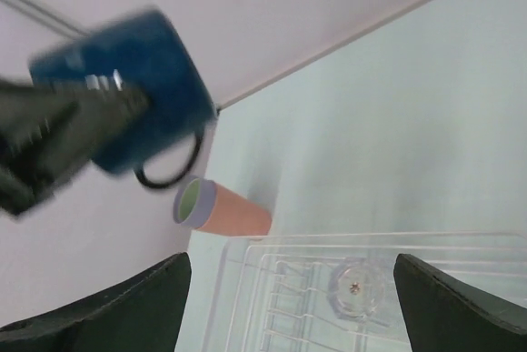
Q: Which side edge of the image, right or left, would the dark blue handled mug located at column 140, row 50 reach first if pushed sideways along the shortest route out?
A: left
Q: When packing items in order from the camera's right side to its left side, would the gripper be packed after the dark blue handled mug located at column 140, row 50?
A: no
